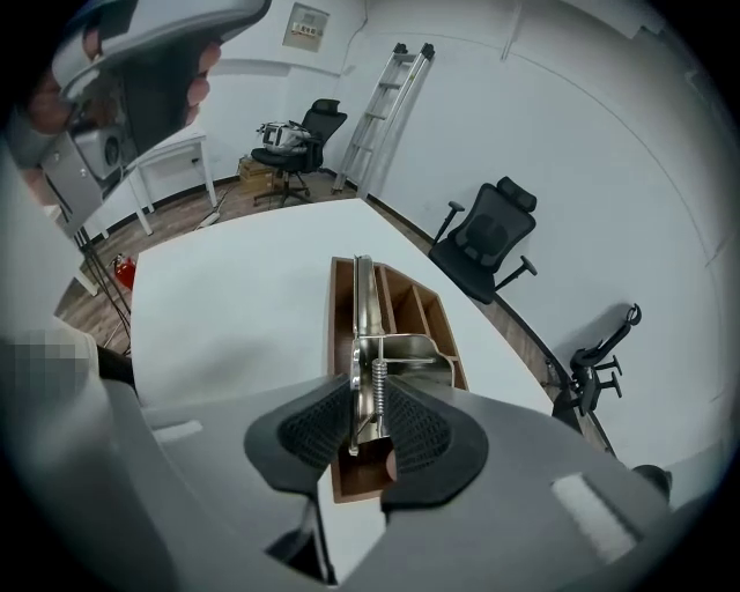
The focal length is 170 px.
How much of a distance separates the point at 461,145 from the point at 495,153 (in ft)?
4.76

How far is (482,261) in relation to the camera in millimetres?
4738

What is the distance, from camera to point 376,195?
388.38 inches

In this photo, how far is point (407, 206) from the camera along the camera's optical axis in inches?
350.59

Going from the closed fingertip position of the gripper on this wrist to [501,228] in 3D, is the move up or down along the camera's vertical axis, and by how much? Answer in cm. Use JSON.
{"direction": "up", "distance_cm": 185.6}

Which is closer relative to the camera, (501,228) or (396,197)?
(501,228)

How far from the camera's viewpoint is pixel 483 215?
4431 millimetres

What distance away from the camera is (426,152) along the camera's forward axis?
6.79 metres

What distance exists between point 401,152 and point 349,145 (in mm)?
2754

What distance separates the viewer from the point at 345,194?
946.5 cm

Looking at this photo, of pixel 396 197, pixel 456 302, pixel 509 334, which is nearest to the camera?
pixel 456 302

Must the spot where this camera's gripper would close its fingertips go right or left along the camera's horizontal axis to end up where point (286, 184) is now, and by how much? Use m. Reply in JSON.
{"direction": "left", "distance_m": 3.731}

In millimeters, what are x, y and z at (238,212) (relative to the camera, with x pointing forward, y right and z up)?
(6422, -5675, 3469)

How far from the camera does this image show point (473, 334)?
1728 mm

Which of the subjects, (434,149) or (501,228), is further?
(434,149)

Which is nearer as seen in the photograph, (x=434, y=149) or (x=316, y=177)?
(x=434, y=149)

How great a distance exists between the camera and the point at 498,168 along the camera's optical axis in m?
5.22

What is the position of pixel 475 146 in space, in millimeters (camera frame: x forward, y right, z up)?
(5328, 4474, 5924)

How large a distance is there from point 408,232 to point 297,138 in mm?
6569

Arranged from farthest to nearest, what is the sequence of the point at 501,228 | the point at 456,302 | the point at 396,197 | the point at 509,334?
the point at 396,197
the point at 509,334
the point at 501,228
the point at 456,302

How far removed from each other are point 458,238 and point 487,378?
4577mm

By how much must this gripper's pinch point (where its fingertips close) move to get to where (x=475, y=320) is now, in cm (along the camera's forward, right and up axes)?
(177.9, 130.4, -31.1)

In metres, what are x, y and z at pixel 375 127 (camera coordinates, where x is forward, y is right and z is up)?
(7.428, 0.449, 8.706)

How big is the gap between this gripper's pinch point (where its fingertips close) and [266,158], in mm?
8318

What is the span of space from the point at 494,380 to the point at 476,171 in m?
8.12

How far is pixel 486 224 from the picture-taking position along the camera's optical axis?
14.606ft

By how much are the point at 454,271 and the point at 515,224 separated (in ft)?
7.95
